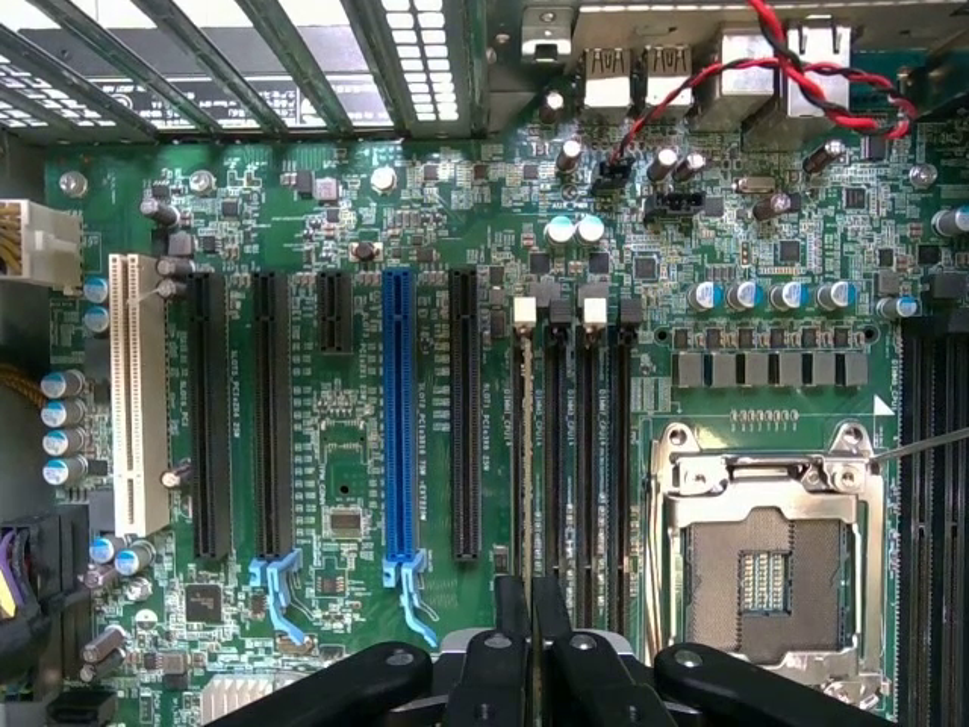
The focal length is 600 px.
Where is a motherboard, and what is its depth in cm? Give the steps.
Location: (395, 374)
Edge pixels: (51, 423), (900, 411)
Size in pixels = sqrt((900 - 51)**2 + (423 - 411)**2) = 849 px
True size ~ 27.2 cm
Distance = focal length * true size / size in pixels = 600 * 27.2 / 849 = 19.2 cm
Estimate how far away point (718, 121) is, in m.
0.182
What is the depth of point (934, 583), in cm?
19.1
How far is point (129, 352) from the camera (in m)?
0.181
